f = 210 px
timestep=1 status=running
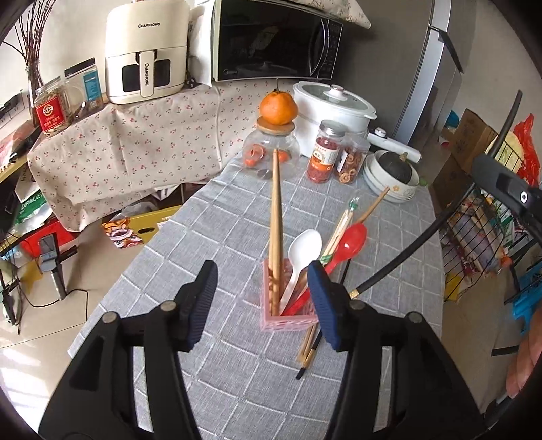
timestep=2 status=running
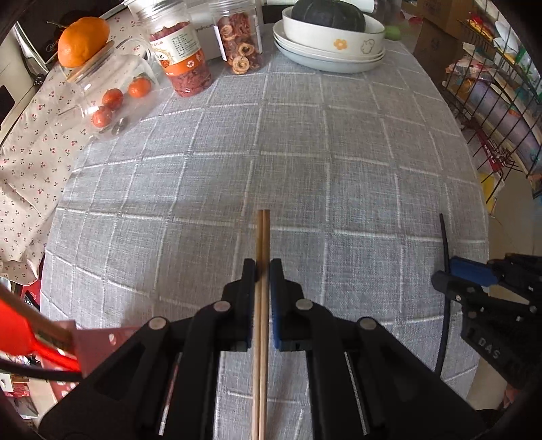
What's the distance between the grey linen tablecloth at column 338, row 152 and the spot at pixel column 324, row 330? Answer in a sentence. The spot at pixel column 324, row 330 lies at a distance from the grey linen tablecloth at column 338, row 152 of about 0.16 m.
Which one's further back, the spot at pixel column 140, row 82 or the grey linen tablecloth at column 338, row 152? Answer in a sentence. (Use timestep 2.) Of the spot at pixel column 140, row 82 and the grey linen tablecloth at column 338, row 152, the camera is farther from the spot at pixel column 140, row 82.
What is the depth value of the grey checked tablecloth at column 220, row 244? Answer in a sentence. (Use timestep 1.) Seen from the camera, the grey checked tablecloth at column 220, row 244 lies at a depth of 0.35 m.
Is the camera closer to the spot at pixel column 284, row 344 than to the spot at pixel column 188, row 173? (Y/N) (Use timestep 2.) Y
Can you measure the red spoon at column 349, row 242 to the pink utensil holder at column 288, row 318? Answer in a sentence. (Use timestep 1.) Taking depth into account, the red spoon at column 349, row 242 and the pink utensil holder at column 288, row 318 are 0.10 m apart.
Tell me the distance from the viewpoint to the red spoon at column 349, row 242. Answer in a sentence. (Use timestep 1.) From the lens, the red spoon at column 349, row 242 is about 0.21 m away.
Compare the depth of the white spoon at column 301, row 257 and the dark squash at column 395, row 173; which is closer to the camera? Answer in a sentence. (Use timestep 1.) The nearer to the camera, of the white spoon at column 301, row 257 and the dark squash at column 395, row 173, is the white spoon.
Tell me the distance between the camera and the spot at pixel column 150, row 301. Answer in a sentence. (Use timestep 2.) The camera sees the spot at pixel column 150, row 301 at a depth of 0.15 m.
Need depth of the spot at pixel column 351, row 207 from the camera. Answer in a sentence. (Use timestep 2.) The range from the camera to the spot at pixel column 351, row 207 is 0.16 m.
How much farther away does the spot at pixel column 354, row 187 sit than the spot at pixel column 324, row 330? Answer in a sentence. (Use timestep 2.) Behind the spot at pixel column 324, row 330, at a greater camera distance, sits the spot at pixel column 354, row 187, by 0.11 m.
